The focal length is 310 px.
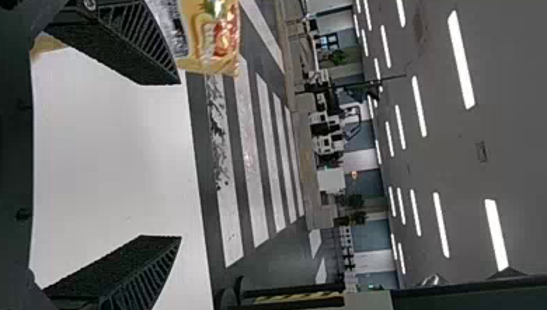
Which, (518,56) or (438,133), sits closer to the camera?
(518,56)

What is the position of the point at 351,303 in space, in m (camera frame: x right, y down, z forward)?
(0.654, 1.251, 2.505)

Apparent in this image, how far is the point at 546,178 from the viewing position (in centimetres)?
246.8

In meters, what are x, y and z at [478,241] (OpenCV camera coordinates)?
(2.852, 1.209, 4.051)

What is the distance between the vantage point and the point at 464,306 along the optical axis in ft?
4.206

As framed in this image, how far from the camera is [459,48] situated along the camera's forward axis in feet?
12.227

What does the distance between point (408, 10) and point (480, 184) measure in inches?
148.17

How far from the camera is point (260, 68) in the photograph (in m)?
4.575

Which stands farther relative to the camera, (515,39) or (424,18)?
(424,18)

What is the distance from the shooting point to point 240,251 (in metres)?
2.746

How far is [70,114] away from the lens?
387 millimetres

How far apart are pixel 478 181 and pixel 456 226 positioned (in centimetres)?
143.1

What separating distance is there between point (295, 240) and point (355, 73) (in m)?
9.648

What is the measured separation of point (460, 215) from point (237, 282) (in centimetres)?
382.5

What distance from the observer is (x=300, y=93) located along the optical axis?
6779 mm

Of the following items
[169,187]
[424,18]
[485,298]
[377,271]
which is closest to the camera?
[169,187]

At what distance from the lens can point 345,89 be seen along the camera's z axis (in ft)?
21.447

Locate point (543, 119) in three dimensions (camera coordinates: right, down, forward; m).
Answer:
(2.235, -0.291, 2.399)

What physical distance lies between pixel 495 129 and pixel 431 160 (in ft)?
8.983

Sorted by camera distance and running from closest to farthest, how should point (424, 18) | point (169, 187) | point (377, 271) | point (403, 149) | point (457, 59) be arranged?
point (169, 187) < point (457, 59) < point (424, 18) < point (403, 149) < point (377, 271)

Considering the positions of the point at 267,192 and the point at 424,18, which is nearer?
the point at 267,192

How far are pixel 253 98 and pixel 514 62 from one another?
2762 mm

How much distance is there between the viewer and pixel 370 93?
6378 mm
